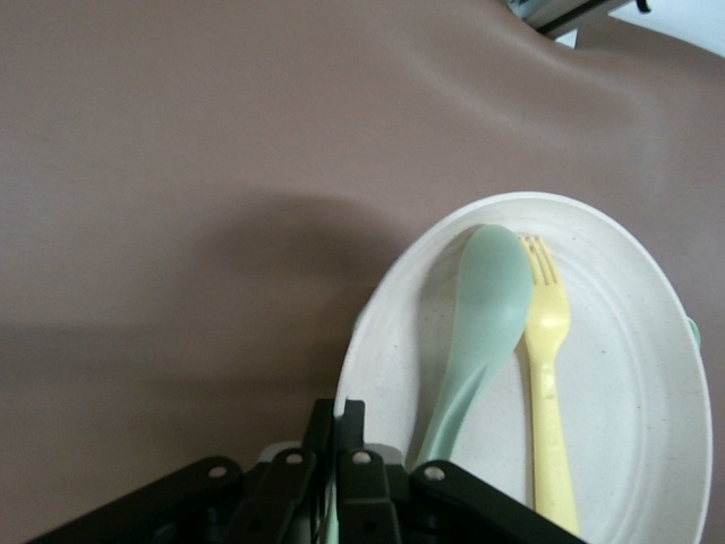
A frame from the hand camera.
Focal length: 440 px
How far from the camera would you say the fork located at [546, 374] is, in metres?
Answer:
0.205m.
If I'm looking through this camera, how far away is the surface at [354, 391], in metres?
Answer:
0.178m.
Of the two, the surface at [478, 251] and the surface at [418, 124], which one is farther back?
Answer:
The surface at [418, 124].
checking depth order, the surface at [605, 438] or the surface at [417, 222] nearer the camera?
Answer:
The surface at [605, 438].
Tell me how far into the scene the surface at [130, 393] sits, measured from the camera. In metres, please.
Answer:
0.263m.
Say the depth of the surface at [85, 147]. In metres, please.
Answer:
0.240m.
